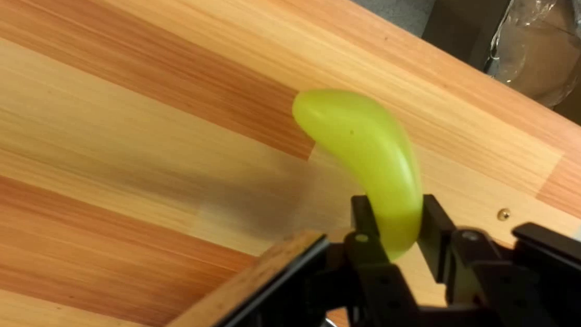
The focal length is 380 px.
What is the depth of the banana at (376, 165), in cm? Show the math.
True size ~ 6.6 cm
Opposite edges: (324, 88), (418, 226)
Size in pixels = sqrt((418 - 324)**2 + (226 - 88)**2) = 167 px
Distance = focal length * true size / size in pixels = 380 * 6.6 / 167 = 15.0 cm
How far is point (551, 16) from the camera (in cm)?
77.8
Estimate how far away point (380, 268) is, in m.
0.104
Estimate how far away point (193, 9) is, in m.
0.167
